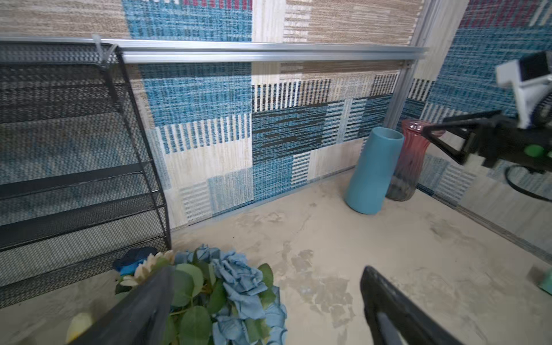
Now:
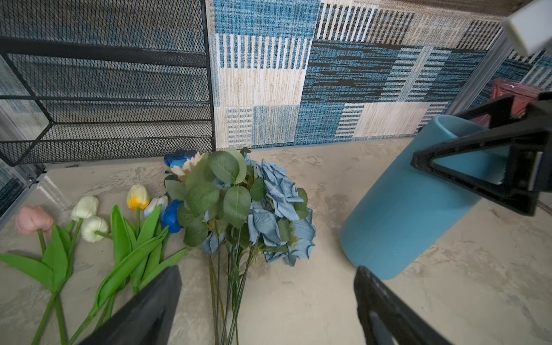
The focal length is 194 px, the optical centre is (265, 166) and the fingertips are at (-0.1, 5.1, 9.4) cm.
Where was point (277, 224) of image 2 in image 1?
[244, 325]
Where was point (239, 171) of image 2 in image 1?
[195, 284]
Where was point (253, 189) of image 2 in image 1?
[212, 297]
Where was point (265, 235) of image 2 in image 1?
[234, 340]
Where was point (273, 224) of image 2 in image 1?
[239, 328]
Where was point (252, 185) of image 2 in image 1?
[211, 291]
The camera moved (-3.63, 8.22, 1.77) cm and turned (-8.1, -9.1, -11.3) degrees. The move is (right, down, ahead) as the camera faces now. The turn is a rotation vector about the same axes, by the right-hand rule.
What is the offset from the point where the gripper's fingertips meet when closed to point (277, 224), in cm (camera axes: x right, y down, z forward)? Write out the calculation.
Match in image 1: (244, 325)
Lens distortion: small, but non-square pixels can throw off triangulation
Estimated depth: about 27.6 cm
Right of the camera: about 1.7 cm
Down from the camera: about 7.8 cm
Offset = (right, down, depth) - fingertips = (1.7, 7.8, 27.6) - (-0.1, 5.1, 9.4) = (1.8, 2.7, 18.2) cm
Would closing now pinch that exact spot? no
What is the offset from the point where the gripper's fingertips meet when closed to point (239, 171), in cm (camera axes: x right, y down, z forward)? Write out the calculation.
Match in image 1: (195, 284)
Lens distortion: small, but non-square pixels can throw off triangulation
Estimated depth: about 26.3 cm
Right of the camera = (x - centre x) * depth / focal length = (239 - 265) * 26.3 / 194 = -3.5 cm
Down from the camera = (y - centre y) * depth / focal length = (171 - 166) * 26.3 / 194 = 0.7 cm
Offset = (right, down, depth) - fingertips = (-3.5, 0.7, 26.3) - (-0.1, 5.1, 9.4) = (-3.4, -4.4, 16.9) cm
Would closing now pinch that exact spot? no
